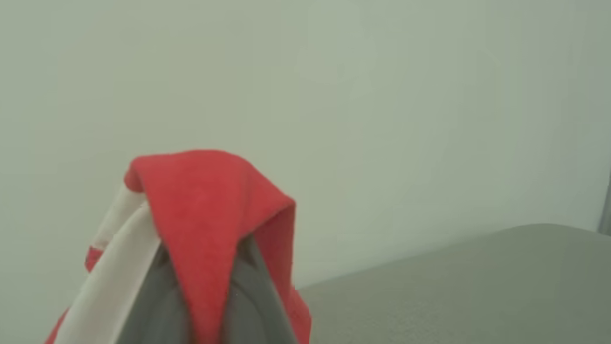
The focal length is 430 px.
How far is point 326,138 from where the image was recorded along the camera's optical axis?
1.992 feet

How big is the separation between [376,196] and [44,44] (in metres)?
0.488

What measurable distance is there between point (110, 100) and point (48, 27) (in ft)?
0.312

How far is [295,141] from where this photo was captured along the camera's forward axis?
1.918ft

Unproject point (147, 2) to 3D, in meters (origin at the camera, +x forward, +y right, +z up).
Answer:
(0.444, -0.167, 0.184)

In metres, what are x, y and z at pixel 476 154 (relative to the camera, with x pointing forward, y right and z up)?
(0.769, 0.279, 0.028)

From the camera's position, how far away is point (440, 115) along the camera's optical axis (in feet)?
2.324

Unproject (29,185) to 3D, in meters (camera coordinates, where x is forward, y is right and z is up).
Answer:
(0.424, -0.301, -0.014)

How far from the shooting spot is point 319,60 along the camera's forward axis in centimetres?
57.4

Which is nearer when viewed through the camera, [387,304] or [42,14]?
[42,14]

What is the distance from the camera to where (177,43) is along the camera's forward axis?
0.472m

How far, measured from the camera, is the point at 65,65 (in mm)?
415

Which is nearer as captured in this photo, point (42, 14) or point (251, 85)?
point (42, 14)

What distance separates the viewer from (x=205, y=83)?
0.502 m

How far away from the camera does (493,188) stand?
2.664 feet

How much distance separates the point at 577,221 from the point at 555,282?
1.218ft

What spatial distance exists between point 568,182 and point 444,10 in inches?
18.28

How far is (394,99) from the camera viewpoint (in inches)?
25.68

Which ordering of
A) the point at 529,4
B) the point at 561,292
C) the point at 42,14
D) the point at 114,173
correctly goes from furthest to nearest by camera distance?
the point at 529,4 → the point at 561,292 → the point at 114,173 → the point at 42,14

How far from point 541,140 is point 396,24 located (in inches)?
15.88

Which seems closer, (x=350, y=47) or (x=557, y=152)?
(x=350, y=47)

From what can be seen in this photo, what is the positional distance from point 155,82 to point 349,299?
34.9 centimetres

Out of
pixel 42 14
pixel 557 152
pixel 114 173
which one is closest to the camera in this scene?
pixel 42 14
